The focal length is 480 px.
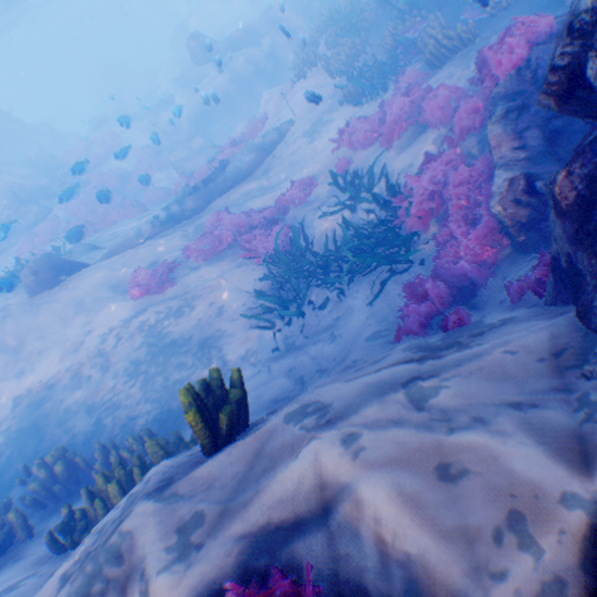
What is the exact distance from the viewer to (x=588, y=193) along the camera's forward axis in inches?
165

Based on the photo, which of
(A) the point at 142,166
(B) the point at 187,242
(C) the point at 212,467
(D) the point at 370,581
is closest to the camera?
(D) the point at 370,581

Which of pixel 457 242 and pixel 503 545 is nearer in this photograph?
pixel 503 545

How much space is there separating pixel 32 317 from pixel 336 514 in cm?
1351

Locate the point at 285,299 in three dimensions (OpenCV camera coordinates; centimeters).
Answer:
(-26, -3, 983)

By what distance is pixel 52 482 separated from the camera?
9.27m

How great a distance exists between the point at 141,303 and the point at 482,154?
905 cm

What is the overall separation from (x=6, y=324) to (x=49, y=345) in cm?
210

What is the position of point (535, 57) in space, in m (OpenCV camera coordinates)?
(3.58, -3.66, 6.88)

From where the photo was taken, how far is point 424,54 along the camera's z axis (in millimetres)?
13052

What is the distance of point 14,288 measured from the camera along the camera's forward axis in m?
11.3

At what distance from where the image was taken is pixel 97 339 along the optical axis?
12291 millimetres

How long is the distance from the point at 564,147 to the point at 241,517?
6.27 m

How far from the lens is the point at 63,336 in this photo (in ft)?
42.8

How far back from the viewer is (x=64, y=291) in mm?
14270

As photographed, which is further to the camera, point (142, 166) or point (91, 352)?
point (142, 166)

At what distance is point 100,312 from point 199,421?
388 inches

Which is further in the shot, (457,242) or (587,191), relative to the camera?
(457,242)

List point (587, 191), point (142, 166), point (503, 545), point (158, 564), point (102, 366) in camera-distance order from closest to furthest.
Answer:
point (503, 545)
point (158, 564)
point (587, 191)
point (102, 366)
point (142, 166)

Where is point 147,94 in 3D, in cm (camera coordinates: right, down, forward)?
(-1344, -1821, 4096)

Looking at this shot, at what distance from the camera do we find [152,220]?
15.6 meters

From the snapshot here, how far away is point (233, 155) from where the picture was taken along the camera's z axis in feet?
54.5

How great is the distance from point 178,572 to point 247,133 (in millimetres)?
17849
